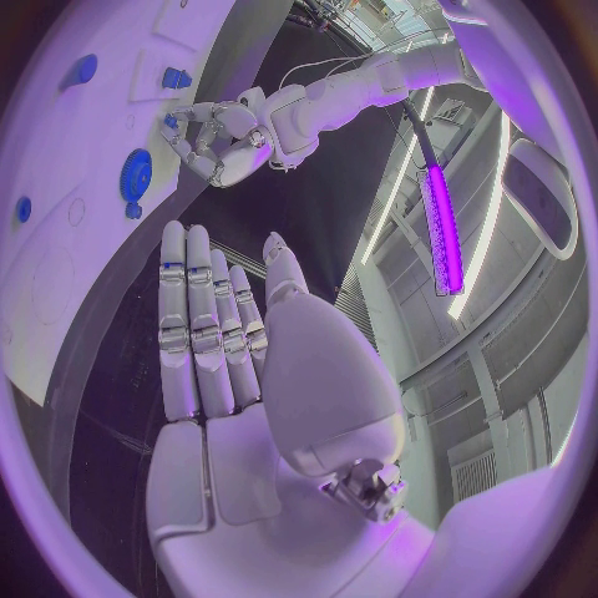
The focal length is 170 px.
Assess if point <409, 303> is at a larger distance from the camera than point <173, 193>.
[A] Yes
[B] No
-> A
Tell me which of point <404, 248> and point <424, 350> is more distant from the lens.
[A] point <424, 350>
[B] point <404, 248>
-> B
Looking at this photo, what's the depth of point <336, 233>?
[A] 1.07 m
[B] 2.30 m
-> A
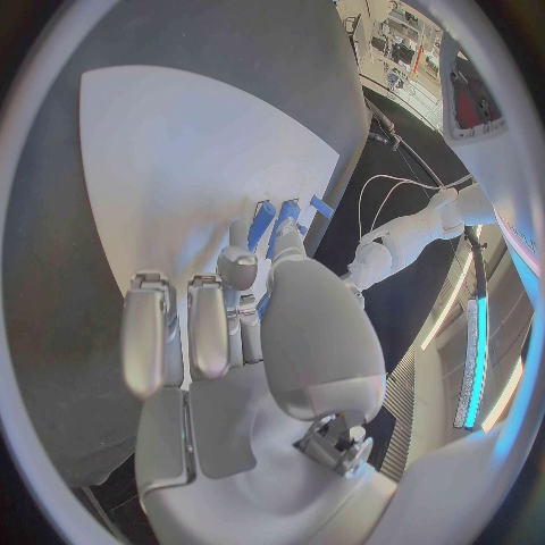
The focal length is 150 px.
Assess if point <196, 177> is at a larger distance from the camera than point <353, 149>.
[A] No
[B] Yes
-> A
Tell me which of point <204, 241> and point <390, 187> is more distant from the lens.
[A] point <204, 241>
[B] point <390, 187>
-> B
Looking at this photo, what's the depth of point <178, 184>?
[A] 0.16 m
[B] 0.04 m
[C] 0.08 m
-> C
